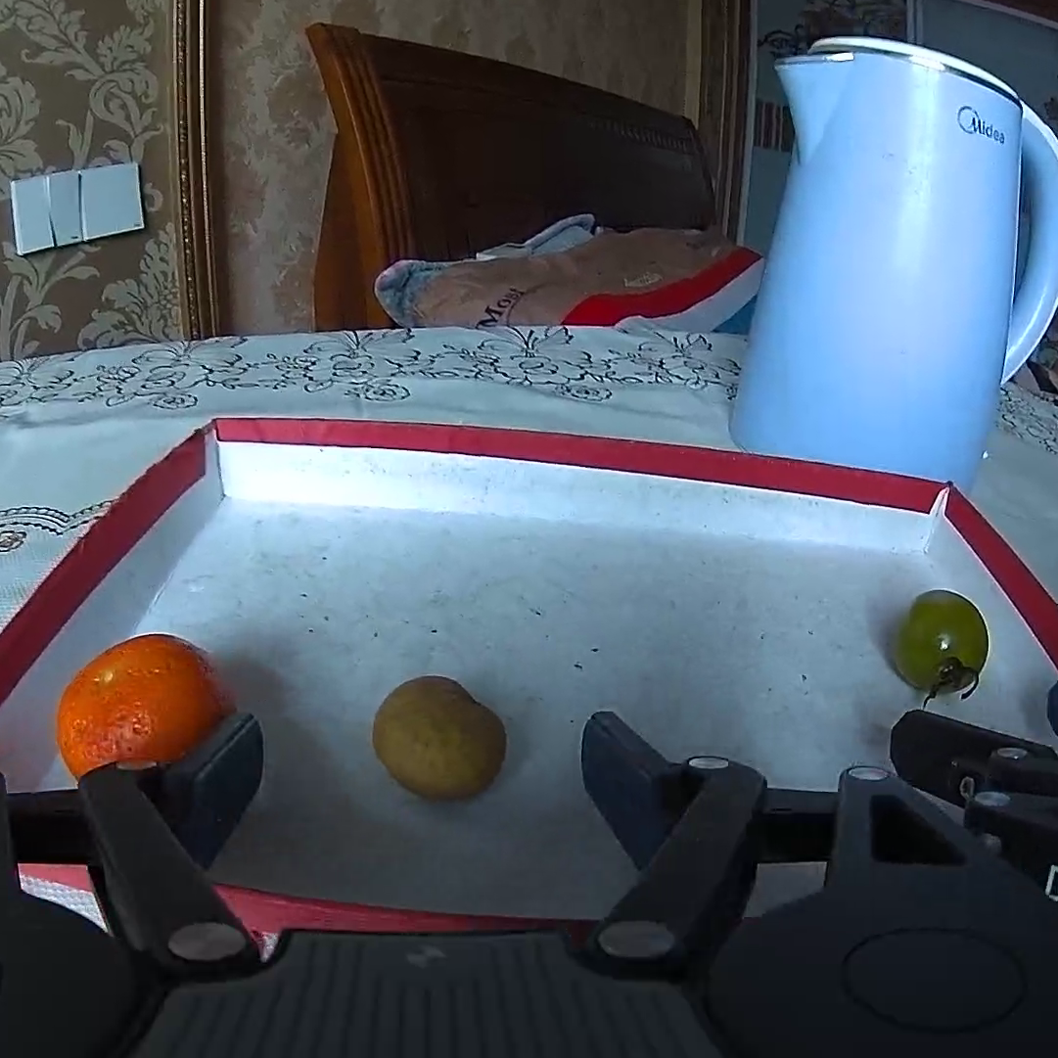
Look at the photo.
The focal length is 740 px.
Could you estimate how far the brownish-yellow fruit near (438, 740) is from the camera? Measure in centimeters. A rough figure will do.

Depth: 16 cm.

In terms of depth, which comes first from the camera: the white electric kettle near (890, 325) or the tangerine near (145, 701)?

The tangerine is closest.

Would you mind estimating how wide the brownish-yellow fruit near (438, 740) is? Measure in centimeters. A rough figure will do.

3 cm or so.

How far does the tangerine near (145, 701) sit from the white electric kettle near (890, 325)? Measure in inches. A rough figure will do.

Roughly 13 in.

